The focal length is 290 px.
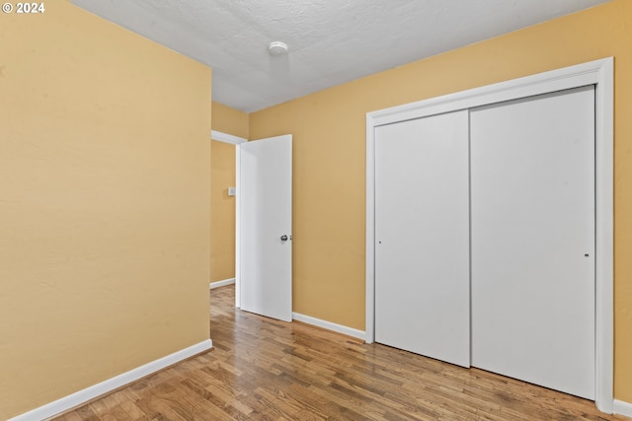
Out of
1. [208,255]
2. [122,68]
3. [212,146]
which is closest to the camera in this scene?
[122,68]

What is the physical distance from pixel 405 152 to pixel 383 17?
108 centimetres

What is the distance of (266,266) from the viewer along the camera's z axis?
11.7ft

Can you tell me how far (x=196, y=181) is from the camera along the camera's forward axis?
8.47ft

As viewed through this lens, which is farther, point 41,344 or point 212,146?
point 212,146

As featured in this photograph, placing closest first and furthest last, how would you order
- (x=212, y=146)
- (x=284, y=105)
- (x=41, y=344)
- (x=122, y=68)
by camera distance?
(x=41, y=344)
(x=122, y=68)
(x=284, y=105)
(x=212, y=146)

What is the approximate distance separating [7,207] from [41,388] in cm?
110

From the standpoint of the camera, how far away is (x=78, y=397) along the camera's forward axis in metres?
1.89

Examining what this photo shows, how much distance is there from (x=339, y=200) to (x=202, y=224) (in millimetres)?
1348

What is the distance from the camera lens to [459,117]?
2.38 m

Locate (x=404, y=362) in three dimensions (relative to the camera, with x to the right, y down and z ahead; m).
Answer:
(0.74, 1.27, 2.46)

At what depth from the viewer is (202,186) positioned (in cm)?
264

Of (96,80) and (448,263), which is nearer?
(96,80)

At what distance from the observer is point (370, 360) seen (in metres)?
2.48

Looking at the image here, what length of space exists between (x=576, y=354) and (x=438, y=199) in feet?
4.50

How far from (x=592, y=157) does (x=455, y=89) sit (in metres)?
1.04

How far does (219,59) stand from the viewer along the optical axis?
99.6 inches

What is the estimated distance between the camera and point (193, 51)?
2412 mm

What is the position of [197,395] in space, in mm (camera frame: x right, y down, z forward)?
(-812, 1267, 2002)

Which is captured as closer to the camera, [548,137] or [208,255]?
[548,137]

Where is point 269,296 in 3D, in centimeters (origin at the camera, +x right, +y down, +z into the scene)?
(-56, 103, 353)

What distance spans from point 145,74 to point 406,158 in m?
2.22

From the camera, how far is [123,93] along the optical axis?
212 centimetres
